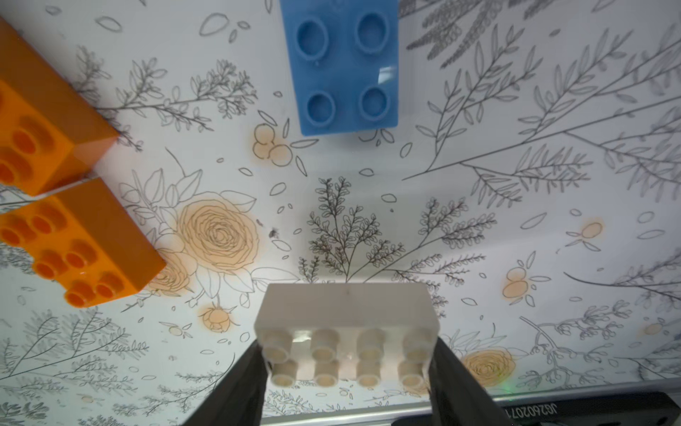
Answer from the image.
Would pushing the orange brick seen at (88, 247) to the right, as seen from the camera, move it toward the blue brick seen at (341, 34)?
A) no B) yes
B

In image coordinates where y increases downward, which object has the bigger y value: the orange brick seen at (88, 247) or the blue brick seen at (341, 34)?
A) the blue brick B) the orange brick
B

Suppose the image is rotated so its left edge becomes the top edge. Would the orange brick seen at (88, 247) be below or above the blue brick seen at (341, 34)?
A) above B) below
A

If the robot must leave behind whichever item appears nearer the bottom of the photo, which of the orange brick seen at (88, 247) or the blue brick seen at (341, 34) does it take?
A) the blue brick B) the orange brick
A

